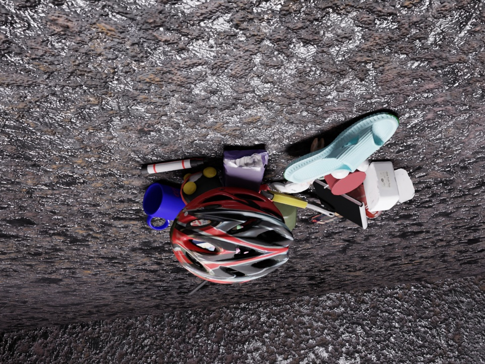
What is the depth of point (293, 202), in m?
1.23
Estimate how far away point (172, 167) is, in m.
1.00
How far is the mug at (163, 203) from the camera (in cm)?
112.8
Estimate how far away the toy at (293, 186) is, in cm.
117.1
